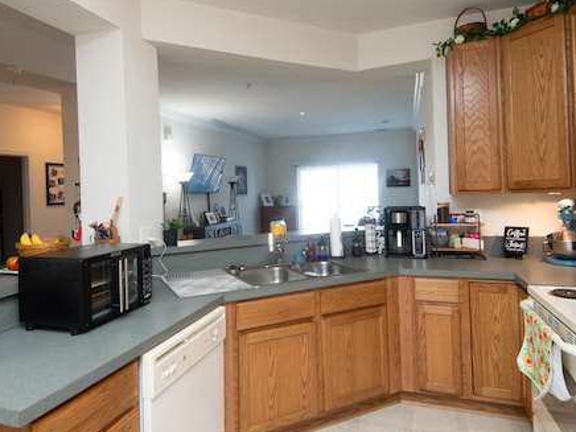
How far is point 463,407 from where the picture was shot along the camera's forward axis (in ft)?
8.12

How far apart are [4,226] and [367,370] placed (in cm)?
590

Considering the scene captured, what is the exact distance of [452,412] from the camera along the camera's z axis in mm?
2460

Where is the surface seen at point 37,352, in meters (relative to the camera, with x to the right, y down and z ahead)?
(-0.78, 0.42, 1.23)

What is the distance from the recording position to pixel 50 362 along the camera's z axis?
3.76ft

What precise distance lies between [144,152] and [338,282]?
1321 mm

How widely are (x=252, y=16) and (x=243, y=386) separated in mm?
2211

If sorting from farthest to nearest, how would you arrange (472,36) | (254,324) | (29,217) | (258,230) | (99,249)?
(258,230) → (29,217) → (472,36) → (254,324) → (99,249)

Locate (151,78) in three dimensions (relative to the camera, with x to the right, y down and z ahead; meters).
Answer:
(-0.82, -0.82, 2.28)

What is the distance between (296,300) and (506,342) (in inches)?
47.2

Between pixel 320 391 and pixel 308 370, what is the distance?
0.50ft

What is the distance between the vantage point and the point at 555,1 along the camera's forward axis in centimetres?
212

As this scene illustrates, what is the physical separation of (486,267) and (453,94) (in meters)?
1.09

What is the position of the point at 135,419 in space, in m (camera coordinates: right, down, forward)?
(-0.51, 0.67, 1.33)

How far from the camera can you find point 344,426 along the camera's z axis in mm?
2344

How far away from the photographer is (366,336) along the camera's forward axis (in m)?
2.39

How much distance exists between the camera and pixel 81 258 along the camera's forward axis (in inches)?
54.0

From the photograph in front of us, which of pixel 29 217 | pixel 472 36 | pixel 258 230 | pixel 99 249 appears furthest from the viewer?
pixel 258 230

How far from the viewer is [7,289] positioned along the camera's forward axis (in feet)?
4.67

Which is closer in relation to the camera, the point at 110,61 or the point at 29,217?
the point at 110,61

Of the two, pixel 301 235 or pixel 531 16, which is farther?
pixel 301 235

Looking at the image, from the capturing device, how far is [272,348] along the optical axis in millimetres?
2076
